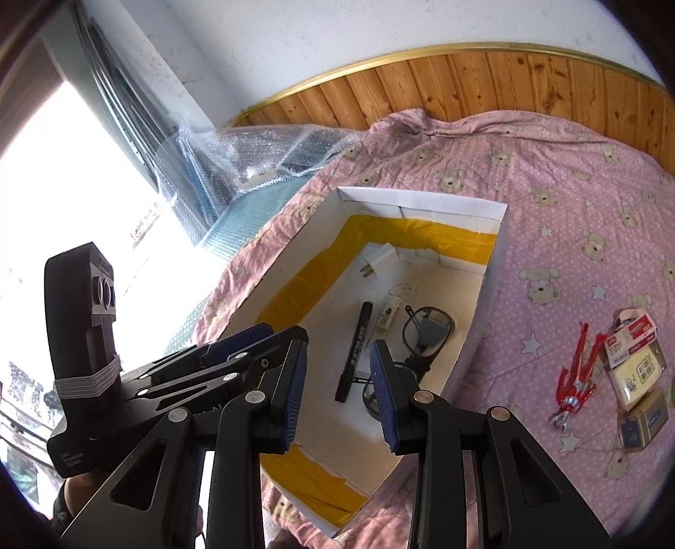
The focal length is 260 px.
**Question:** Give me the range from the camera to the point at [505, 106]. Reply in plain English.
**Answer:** The camera sees the point at [505, 106] at a depth of 15 in.

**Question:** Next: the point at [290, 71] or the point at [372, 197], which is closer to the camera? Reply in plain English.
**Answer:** The point at [290, 71] and the point at [372, 197] differ in depth, and the closer of them is the point at [372, 197].

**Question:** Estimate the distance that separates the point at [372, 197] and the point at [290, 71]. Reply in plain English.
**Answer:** Measured in 3D, the distance from the point at [372, 197] to the point at [290, 71] is 24 in.

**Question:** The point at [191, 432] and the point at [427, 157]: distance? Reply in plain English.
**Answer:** The segment joining the point at [191, 432] and the point at [427, 157] has a length of 23 in.

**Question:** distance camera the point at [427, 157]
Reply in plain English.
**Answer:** Seen from the camera, the point at [427, 157] lies at a depth of 19 in.

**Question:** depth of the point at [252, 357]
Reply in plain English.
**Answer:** The scene depth at the point at [252, 357] is 5 in.

